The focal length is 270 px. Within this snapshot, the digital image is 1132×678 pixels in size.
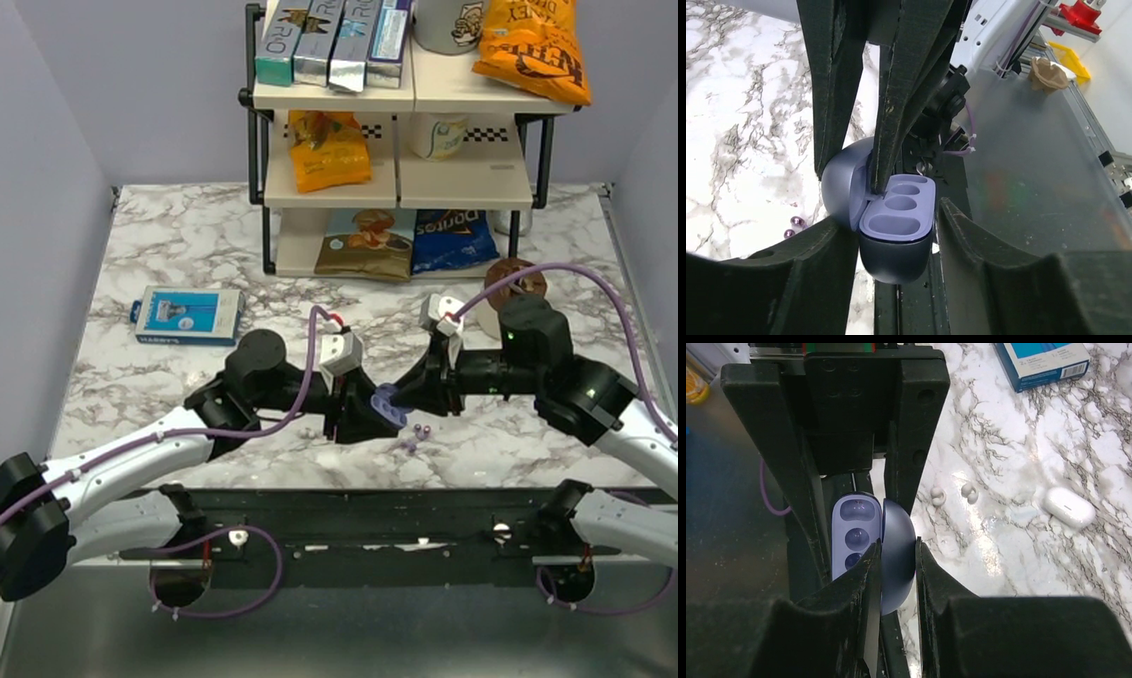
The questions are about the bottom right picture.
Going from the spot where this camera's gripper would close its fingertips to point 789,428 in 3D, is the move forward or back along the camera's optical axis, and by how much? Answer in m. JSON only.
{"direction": "back", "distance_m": 0.031}

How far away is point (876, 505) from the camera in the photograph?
0.488ft

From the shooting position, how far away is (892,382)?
0.127 meters

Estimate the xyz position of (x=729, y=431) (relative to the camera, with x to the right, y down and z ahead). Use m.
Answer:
(-0.372, -0.164, 0.555)

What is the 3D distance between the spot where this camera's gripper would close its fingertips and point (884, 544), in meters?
0.019

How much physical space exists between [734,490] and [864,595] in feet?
1.721

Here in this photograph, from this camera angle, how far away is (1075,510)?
353mm

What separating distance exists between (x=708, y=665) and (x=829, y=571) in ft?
0.450

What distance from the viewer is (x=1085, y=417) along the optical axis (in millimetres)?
421

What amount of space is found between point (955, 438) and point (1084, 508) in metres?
0.216

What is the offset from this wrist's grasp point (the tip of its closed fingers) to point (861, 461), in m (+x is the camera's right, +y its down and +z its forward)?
(-0.028, -0.054, 0.037)

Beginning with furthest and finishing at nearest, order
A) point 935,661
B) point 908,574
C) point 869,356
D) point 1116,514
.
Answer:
point 1116,514 > point 908,574 > point 869,356 > point 935,661

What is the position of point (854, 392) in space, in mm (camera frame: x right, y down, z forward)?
(-27, -56, 128)

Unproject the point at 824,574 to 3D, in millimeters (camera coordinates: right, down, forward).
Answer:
(-51, 37, 162)

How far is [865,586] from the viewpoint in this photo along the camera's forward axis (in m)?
0.088

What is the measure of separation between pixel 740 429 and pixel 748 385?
0.548 meters

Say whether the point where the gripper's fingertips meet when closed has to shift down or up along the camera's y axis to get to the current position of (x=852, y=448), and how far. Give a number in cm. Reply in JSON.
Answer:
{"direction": "up", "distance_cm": 5.9}

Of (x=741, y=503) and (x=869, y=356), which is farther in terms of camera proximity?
(x=741, y=503)

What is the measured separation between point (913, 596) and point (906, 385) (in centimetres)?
31.3

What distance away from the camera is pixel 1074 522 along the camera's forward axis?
1.167ft

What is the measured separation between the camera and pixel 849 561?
151mm

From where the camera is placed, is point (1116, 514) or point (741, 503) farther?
point (741, 503)

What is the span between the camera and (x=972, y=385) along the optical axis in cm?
48.3

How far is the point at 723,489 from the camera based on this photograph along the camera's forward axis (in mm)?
506

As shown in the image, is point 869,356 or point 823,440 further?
point 823,440

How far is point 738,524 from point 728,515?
0.109 ft

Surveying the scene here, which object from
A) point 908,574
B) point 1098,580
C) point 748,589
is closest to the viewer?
point 908,574
